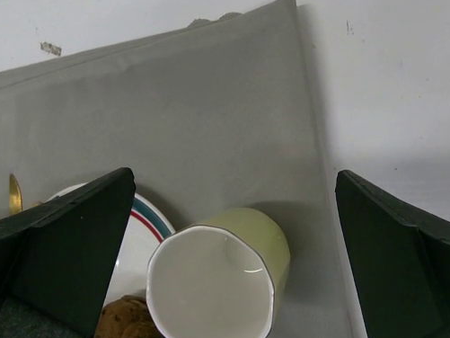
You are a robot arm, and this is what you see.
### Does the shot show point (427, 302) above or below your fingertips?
Below.

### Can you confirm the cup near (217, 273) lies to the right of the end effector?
No.

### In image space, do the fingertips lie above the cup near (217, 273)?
Yes.

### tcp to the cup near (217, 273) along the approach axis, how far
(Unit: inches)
About 0.6 inches.

